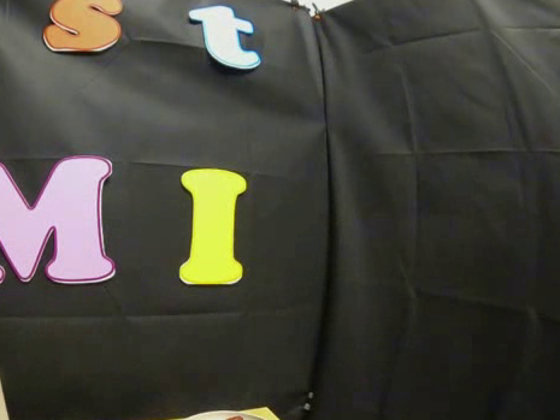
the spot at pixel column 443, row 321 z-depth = 0.871 m
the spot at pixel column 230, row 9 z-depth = 1.159 m
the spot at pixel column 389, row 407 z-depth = 0.880 m
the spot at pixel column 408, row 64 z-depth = 1.068 m
